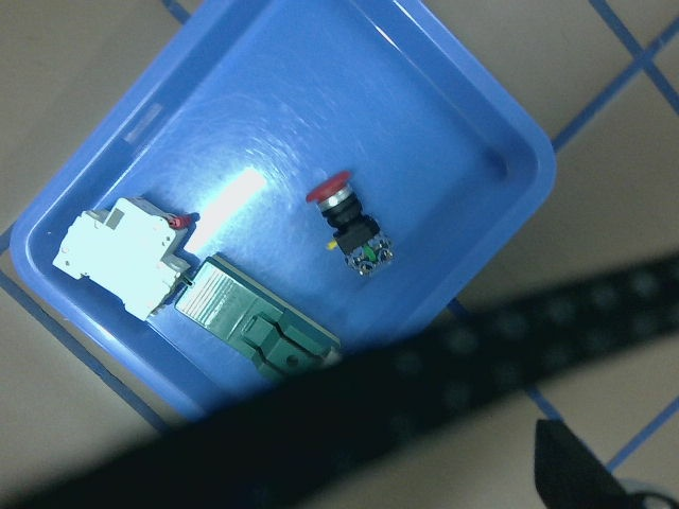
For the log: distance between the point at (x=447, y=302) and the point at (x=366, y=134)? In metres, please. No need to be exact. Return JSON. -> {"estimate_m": 0.14}
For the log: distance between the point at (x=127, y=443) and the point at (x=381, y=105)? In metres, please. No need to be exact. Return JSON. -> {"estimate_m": 0.34}
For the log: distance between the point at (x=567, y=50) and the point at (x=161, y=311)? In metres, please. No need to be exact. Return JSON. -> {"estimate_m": 0.37}
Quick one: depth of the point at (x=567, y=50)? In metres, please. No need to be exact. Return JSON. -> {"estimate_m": 0.38}
